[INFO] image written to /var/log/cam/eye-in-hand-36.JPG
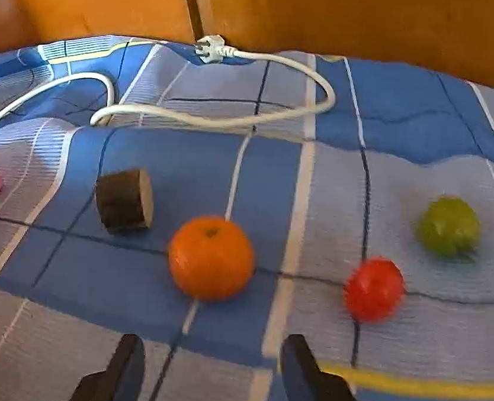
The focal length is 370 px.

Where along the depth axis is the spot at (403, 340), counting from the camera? About 14.3 centimetres
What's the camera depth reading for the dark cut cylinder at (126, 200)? About 18.3 centimetres
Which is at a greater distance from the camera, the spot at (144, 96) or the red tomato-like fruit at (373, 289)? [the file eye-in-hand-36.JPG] The spot at (144, 96)
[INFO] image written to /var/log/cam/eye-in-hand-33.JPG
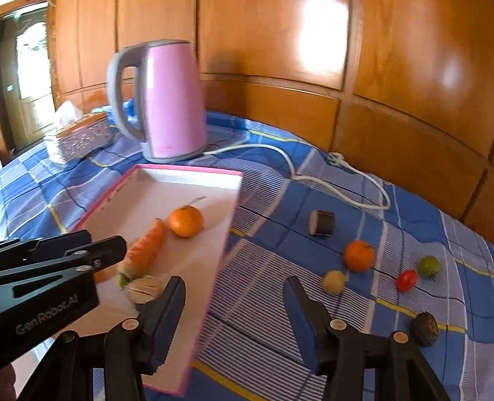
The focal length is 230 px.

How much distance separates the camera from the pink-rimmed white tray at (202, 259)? About 23.0 centimetres
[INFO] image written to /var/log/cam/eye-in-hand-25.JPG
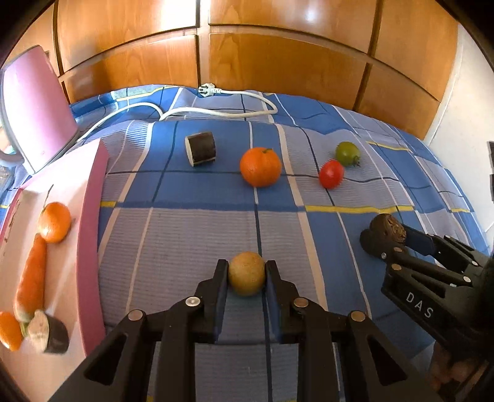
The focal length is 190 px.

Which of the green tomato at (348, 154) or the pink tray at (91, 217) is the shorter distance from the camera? The pink tray
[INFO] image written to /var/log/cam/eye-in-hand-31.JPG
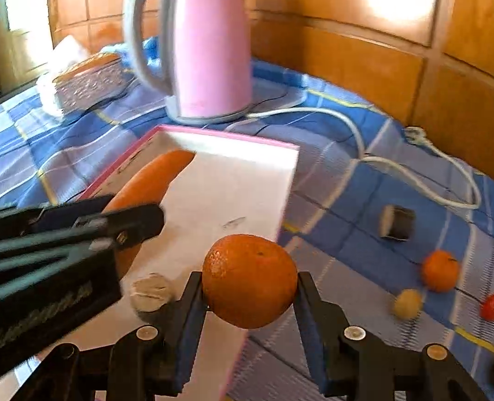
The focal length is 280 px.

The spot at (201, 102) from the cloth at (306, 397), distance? About 36.8 centimetres
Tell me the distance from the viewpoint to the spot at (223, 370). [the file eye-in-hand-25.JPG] About 8.2 centimetres
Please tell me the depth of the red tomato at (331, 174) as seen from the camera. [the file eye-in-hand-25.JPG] About 17.1 centimetres
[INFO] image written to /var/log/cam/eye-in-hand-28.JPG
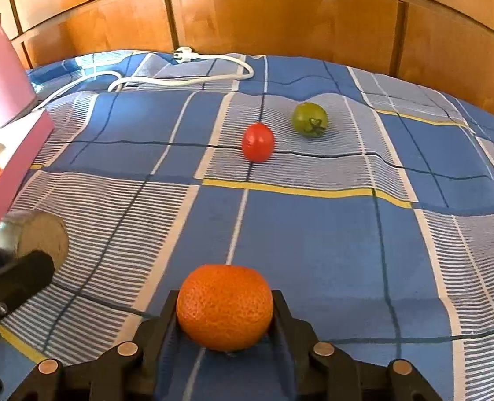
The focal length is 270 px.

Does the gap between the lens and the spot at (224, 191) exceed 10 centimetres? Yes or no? Yes
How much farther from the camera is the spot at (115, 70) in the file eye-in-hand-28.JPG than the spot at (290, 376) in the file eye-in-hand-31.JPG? 24.1 centimetres
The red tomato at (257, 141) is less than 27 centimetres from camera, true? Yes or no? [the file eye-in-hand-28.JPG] Yes
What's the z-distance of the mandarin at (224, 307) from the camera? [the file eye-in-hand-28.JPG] About 8.7 centimetres
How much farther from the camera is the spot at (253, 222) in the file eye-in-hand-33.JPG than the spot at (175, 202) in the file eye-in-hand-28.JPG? 11.0 centimetres
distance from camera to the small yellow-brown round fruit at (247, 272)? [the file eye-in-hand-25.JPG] About 10.6 centimetres
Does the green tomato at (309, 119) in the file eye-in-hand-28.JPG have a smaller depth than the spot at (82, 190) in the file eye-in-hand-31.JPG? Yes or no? Yes
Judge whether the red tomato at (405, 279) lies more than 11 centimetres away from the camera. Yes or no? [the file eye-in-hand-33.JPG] Yes
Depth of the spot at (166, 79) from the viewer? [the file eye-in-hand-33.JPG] About 32.9 centimetres
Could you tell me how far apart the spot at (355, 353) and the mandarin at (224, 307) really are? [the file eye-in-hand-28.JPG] About 7.1 centimetres
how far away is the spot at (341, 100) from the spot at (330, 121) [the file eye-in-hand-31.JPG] About 6.6 centimetres
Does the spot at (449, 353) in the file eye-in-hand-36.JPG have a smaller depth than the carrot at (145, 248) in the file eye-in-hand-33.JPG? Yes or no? Yes
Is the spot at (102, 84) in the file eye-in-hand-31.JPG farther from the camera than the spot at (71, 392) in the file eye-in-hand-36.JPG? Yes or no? Yes
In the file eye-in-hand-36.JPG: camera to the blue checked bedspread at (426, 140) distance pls About 23.5 centimetres
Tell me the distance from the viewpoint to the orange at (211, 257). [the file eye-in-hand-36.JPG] About 15.1 centimetres
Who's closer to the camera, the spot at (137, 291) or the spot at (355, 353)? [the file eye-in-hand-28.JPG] The spot at (355, 353)
